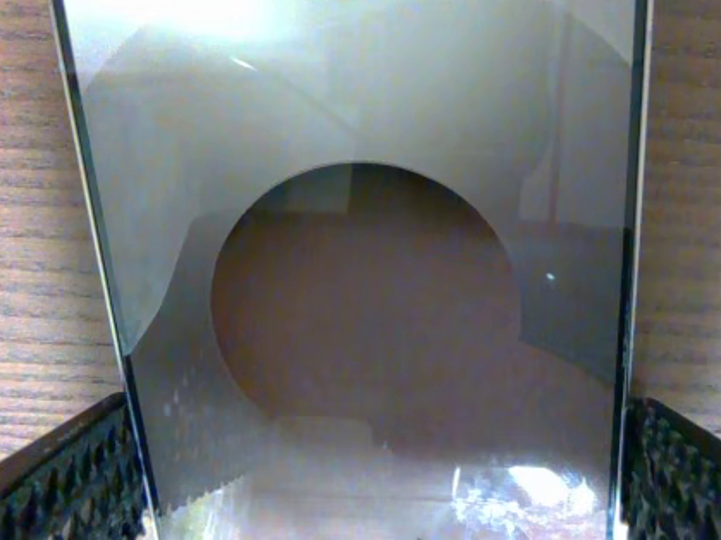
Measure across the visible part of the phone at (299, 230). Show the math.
Real span ≈ 7.7 cm
Edge pixels: (93, 230), (637, 230)
Span in the image = 637 - 93 = 544 px
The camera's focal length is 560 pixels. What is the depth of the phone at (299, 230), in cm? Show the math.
Depth = focal length × real span / span in the image = 560 × 7.7 / 544 = 7.9 cm
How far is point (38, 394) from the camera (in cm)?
9.8
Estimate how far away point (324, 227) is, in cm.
8.0
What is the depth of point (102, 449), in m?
0.080
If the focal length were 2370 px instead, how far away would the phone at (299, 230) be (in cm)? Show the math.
Depth = focal length × real span / span in the image = 2370 × 7.7 / 544 = 33.5 cm
